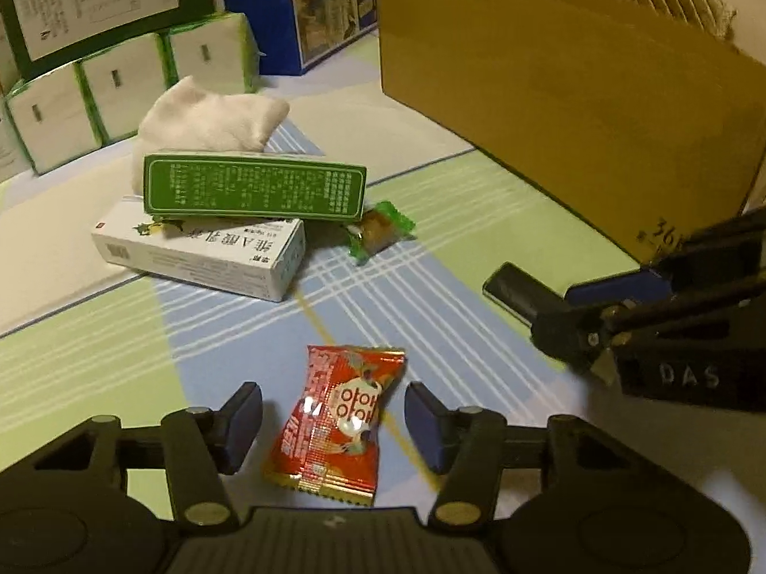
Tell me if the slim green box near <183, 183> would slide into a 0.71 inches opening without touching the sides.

No

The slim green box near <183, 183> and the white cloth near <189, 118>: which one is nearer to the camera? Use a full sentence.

In the comparison between the slim green box near <183, 183> and the white cloth near <189, 118>, the closer to the camera is the slim green box.

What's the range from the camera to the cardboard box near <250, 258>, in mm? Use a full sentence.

The cardboard box near <250, 258> lies at roughly 202 millimeters from the camera.

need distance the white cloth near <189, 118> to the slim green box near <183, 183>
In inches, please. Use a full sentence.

Measured in 3D, the distance from the white cloth near <189, 118> to the slim green box near <183, 183> is 3.1 inches.

